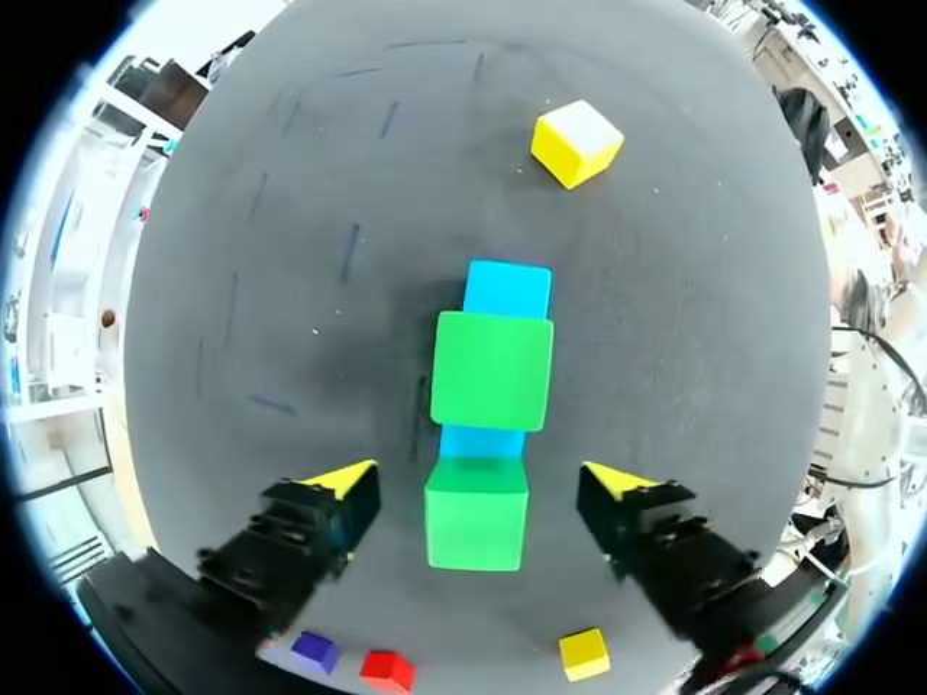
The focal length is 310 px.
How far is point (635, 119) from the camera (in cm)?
13.1
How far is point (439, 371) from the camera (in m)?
0.078
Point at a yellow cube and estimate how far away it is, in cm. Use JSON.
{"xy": [574, 144], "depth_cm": 10.4}
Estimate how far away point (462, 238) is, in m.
0.137
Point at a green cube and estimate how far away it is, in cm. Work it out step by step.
Pixel: (490, 377)
Edge pixels: (433, 366), (550, 377)
Span in the image = √((550 − 433)² + (377 − 366)²) = 118 px
Physical span ≈ 3.0 cm
Depth = focal length × physical span ÷ span in the image = 310 × 3.0 ÷ 118 = 7.9 cm
